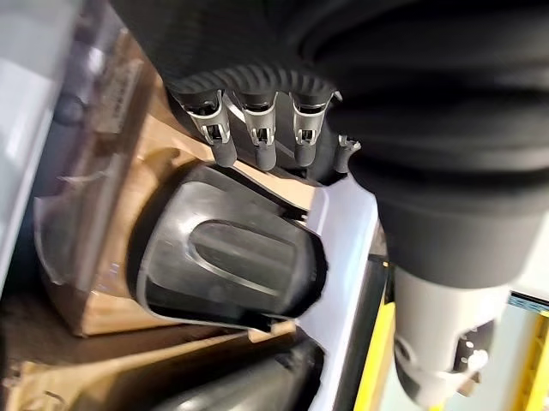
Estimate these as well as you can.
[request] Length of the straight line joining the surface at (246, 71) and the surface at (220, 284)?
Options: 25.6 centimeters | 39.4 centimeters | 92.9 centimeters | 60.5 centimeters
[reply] 25.6 centimeters
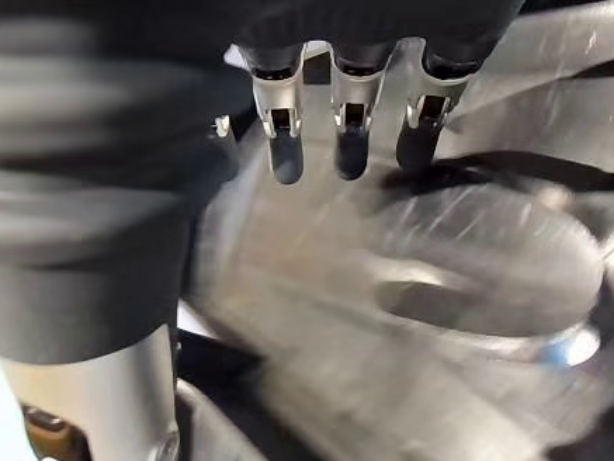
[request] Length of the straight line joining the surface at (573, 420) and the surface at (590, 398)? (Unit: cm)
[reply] 0.8 centimeters.
